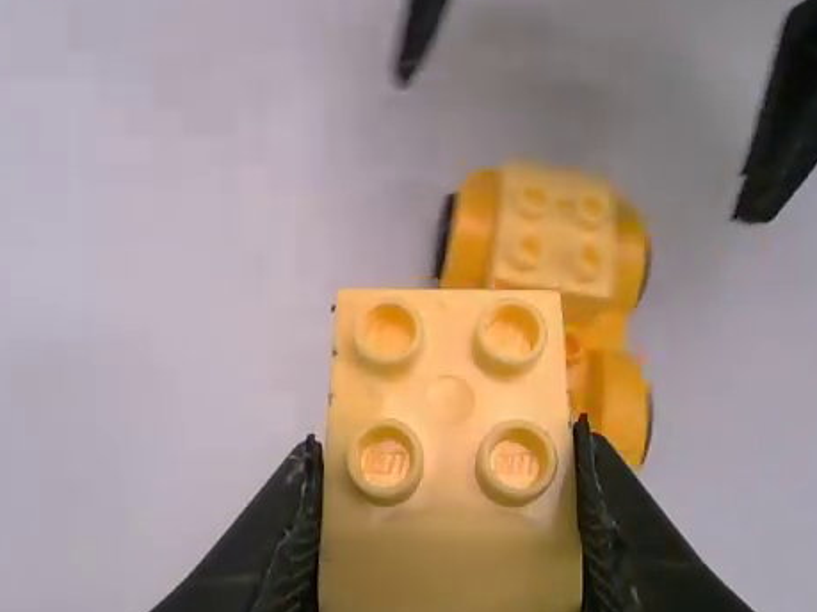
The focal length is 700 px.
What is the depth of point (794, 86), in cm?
18.4
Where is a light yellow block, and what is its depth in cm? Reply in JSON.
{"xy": [554, 244], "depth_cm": 18.3}
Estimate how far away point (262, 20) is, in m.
0.268
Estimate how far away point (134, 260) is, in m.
0.213
